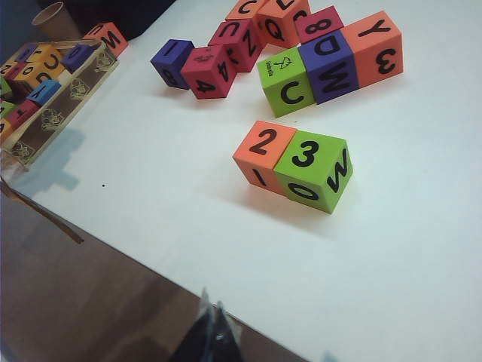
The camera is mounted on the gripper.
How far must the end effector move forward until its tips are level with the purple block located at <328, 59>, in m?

It's 0.318 m.

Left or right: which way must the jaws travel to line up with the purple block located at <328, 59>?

That's right.

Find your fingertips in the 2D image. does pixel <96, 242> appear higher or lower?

Pixel <96, 242> is higher in the 2D image.

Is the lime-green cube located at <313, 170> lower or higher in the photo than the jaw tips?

In the photo, the lime-green cube located at <313, 170> appears higher than the jaw tips.

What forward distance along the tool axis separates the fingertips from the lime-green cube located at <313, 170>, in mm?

196 mm ahead.

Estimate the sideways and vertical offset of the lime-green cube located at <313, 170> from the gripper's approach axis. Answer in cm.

It's 6.4 cm to the right and 6.6 cm down.

